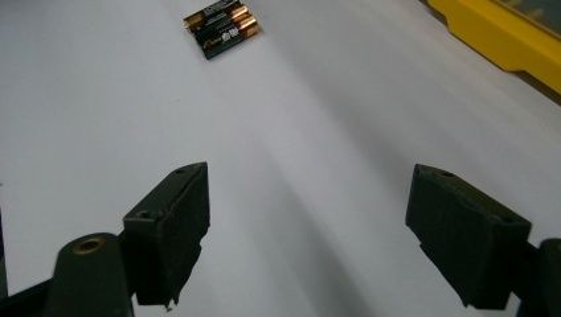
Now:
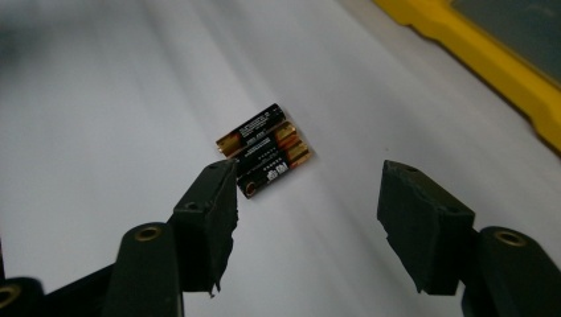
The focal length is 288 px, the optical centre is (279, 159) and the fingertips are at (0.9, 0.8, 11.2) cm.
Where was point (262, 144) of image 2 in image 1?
[219, 17]
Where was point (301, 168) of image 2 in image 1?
[252, 39]
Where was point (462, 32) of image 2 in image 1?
out of view
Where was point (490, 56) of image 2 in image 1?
out of view
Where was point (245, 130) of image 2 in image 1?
[207, 10]
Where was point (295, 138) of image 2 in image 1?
[247, 14]
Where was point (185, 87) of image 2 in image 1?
out of view
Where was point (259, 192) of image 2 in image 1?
[218, 55]
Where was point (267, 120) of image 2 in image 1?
[226, 3]
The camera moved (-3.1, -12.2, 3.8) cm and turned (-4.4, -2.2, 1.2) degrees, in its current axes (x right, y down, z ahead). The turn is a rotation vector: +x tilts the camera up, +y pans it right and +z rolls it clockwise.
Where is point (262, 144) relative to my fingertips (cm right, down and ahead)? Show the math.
Match in image 1: (219, 17)
Lens distortion: small
With the camera's turn undone = (219, 17) rotated by (4.4, 2.2, -1.2) degrees = (225, -9)
Parallax in y = -9 - 144 = -153 px
Pixels from centre = -9 - 159 = -168 px
Depth = (focal length * move down - pixels from centre * move ahead) / parallax = (288 * (-12.2) - (-168) * 3.8) / (-153) = (-3513.6 - (-638.4)) / (-153) = -2875.2 / (-153) = 18.8 cm
Right of the camera = (x - centre x) * depth / focal length = (262 - 279) * 18.8 / 288 = -1.1 cm
Down from the camera = (y - centre y) * depth / focal length = (144 - 159) * 18.8 / 288 = -1.0 cm
From the fingertips = (right, down, depth) - fingertips = (-1.1, -1.0, 18.8) - (0.9, 0.8, 11.2) = (-2.0, -1.8, 7.6) cm
Between the fingers? no
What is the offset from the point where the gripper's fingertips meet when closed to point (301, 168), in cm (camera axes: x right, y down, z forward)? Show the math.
Match in image 1: (252, 39)
Lens distortion: small
With the camera's turn undone = (252, 39) rotated by (4.4, 2.2, -1.2) degrees = (260, 13)
Parallax in y = 13 - 168 = -155 px
Pixels from centre = 13 - 159 = -146 px
Depth = (focal length * move down - pixels from centre * move ahead) / parallax = (288 * (-12.2) - (-146) * 3.8) / (-155) = (-3513.6 - (-554.8)) / (-155) = -2958.8 / (-155) = 19.1 cm
Right of the camera = (x - centre x) * depth / focal length = (301 - 279) * 19.1 / 288 = 1.5 cm
Down from the camera = (y - centre y) * depth / focal length = (168 - 159) * 19.1 / 288 = 0.6 cm
From the fingertips = (right, down, depth) - fingertips = (1.5, 0.6, 19.1) - (0.9, 0.8, 11.2) = (0.6, -0.2, 7.9) cm
Between the fingers? no
